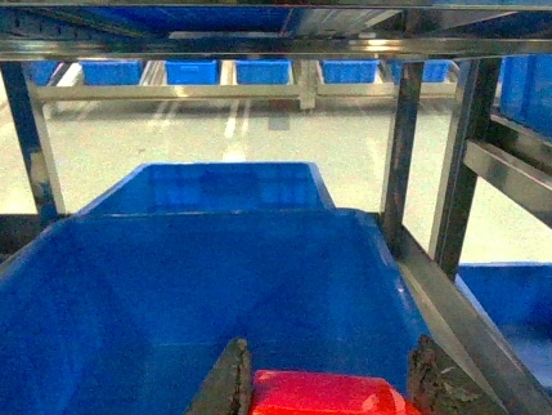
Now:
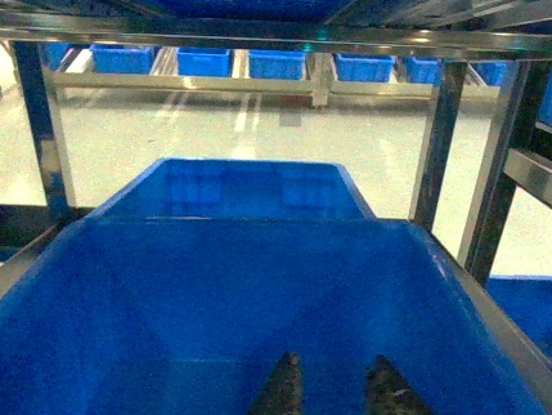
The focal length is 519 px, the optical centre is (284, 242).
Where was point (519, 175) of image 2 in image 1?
[477, 167]
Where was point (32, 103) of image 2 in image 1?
[19, 118]
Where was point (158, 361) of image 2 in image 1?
[139, 347]
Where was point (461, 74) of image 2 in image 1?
[421, 72]
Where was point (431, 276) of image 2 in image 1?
[372, 257]
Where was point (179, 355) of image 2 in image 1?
[158, 341]
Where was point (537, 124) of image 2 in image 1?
[492, 117]
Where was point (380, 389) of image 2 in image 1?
on the gripper
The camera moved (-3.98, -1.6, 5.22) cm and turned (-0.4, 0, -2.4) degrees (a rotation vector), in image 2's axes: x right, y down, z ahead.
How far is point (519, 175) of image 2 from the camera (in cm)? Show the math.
Match in image 1: (477, 167)
Lens distortion: small
With the camera's turn undone = (477, 167) rotated by (0.4, 0, 2.4) degrees = (480, 171)
Parallax in x = 480 - 519 = -39 px
Pixels from centre = 480 - 284 = 196 px
Depth = (focal length × move right - pixels from centre × move ahead) / parallax = (519 × (-3.98) - 196 × 5.22) / (-39) = (-2065.62 - 1023.12) / (-39) = -3088.74 / (-39) = 79.2 cm
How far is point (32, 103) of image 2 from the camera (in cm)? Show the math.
Match in image 1: (19, 118)
Lens distortion: small
With the camera's turn undone = (19, 118) rotated by (0.4, 0, 2.4) degrees = (24, 103)
Parallax in x = 24 - 32 = -8 px, too small to triangulate
Depth by eye ≈ 82.7 cm
